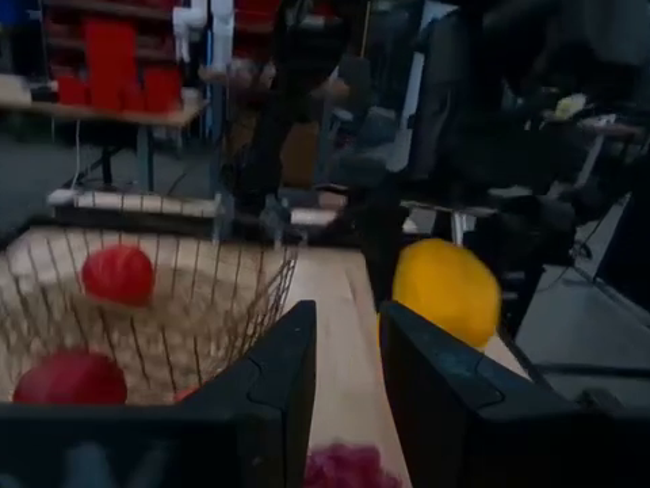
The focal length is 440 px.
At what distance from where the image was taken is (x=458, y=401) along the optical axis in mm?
63

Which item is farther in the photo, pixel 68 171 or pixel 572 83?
pixel 68 171

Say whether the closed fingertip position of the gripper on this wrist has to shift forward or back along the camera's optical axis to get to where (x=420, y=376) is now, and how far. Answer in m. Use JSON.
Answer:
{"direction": "back", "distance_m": 0.031}

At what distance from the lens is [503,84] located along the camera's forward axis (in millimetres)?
286

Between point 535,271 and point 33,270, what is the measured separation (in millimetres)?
866

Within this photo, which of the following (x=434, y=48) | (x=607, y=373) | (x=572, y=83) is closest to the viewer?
(x=572, y=83)

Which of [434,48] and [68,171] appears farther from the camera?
[68,171]

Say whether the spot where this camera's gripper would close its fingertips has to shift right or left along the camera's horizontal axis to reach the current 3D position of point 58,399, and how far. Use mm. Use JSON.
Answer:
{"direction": "left", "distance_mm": 203}

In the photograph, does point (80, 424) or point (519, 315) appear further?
point (519, 315)

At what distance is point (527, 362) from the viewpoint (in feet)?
1.880

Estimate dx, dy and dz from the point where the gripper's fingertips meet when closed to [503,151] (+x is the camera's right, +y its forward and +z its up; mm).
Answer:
(98, 152, 75)

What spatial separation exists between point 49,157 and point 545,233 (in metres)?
4.080

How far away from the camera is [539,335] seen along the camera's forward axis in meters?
2.284

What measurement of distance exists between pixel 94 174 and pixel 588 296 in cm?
330.7

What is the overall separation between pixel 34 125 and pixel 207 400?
4.634m

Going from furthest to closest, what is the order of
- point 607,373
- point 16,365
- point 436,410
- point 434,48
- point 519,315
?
1. point 607,373
2. point 519,315
3. point 16,365
4. point 434,48
5. point 436,410

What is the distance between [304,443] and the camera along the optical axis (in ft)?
0.265

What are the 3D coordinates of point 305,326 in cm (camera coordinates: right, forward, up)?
(-0.4, 8.8, -1.6)

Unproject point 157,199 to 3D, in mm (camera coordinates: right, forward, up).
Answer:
(-336, 872, 88)

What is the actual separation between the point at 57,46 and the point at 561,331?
3.812 meters

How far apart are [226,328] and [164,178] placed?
2794mm

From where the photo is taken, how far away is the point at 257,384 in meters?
0.064

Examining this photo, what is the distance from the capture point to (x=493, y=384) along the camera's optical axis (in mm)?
66

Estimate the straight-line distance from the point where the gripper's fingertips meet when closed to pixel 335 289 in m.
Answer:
0.567

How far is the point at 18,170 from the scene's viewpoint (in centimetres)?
318.4

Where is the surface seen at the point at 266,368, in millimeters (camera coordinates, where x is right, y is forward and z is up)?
(-9, 69, -20)

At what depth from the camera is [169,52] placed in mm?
2172
